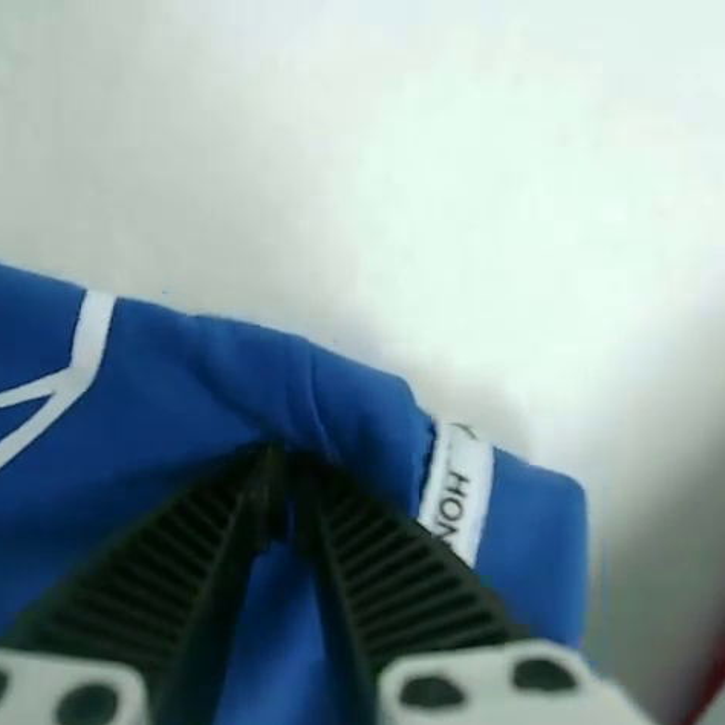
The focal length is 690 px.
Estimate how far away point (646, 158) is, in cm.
12.4
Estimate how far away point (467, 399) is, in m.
0.13
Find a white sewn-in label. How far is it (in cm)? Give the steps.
Pixel: (456, 490)
Opposite edges: (423, 487), (488, 500)
Apparent size = √((488 − 423)² + (500 − 487)²) = 66 px
Actual size ≈ 1.2 cm
Distance from the camera = focal length × actual size ÷ apparent size = 690 × 1.2 ÷ 66 = 12.5 cm
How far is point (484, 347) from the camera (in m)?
0.13
